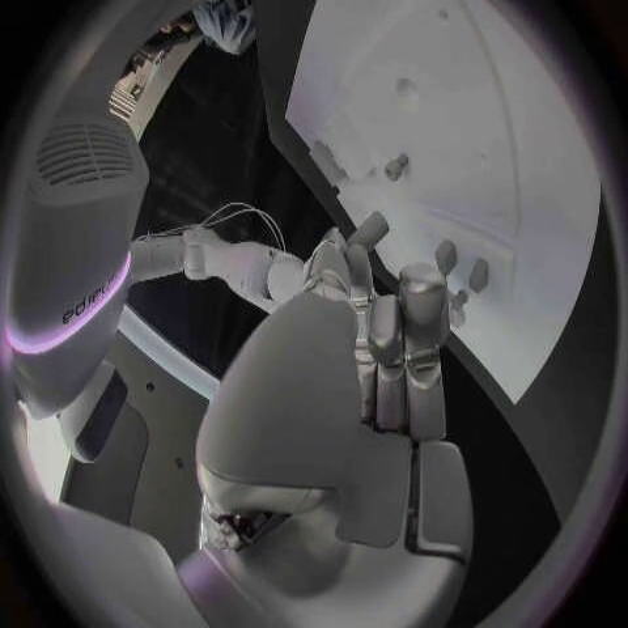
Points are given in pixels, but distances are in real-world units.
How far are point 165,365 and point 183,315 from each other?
0.51 m

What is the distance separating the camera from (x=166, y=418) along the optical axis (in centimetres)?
115.5

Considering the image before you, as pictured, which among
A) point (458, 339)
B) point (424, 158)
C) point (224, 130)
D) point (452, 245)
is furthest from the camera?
point (224, 130)

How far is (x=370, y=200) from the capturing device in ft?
0.73

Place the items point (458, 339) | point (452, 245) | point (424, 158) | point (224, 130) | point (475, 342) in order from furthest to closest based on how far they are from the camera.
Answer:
point (224, 130), point (458, 339), point (475, 342), point (452, 245), point (424, 158)

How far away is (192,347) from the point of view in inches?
58.83

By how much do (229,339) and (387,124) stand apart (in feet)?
5.37

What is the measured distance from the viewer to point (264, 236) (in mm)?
1126

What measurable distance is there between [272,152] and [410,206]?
104.1cm

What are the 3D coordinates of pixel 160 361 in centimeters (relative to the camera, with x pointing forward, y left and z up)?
(133.2, 153.0, -35.5)

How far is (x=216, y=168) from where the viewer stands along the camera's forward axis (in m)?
0.85

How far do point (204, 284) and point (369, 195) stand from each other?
4.368ft

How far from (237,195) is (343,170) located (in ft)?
3.34

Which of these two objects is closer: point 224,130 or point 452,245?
point 452,245

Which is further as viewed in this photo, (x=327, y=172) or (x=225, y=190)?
(x=225, y=190)

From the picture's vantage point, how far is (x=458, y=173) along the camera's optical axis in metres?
0.07

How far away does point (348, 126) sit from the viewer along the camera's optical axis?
5.09 inches

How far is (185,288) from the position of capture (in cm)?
118.5

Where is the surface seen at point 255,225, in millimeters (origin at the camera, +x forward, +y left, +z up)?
(1086, 401, 481)

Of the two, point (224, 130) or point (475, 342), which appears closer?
point (475, 342)

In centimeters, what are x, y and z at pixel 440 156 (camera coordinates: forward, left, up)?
(7.8, -7.7, 8.0)

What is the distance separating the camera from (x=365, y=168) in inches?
6.37

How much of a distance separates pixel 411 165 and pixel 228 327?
5.080 feet
